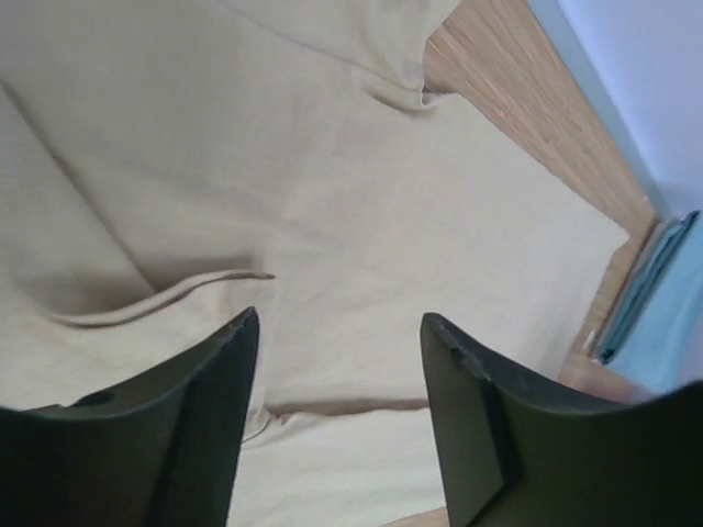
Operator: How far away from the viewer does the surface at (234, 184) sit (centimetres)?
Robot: Maybe 20.0cm.
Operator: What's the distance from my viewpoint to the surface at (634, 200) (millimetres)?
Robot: 501mm or so.
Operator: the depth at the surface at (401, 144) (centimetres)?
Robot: Around 25.4cm.
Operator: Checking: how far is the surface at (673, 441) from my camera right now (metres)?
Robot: Estimated at 0.041m.
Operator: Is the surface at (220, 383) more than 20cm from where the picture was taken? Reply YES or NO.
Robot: NO
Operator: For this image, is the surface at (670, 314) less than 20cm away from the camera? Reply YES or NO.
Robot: NO
